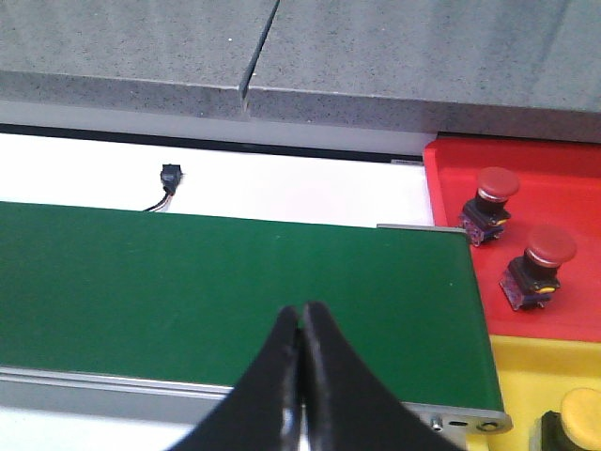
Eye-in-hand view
### Give me the side offset to the yellow button @ column 580, row 404, measured from the fingertips.
Best guess: 171 millimetres right.

### How far away from the viewer does the yellow button @ column 580, row 404 sit?
287 millimetres from the camera.

### how far left or right do the fingers have to go to be in line with the yellow tray @ column 539, row 370
Should be 190 millimetres right.

### Give me the side offset to the red button @ column 498, row 182, measured from the fingertips.
For the red button @ column 498, row 182: 178 millimetres right.

### by how far is the yellow tray @ column 539, row 370 above or below the gripper axis in the wrist cam image
Just 179 millimetres down.

### Camera frame question: should the TCP go up or down to point at the yellow button @ column 580, row 404?
Head down to aim at the yellow button @ column 580, row 404.

### What's the camera's distance to the red button @ column 498, row 182?
About 425 millimetres.

### What's the camera depth reading for the yellow tray @ column 539, row 370?
Maybe 376 millimetres.

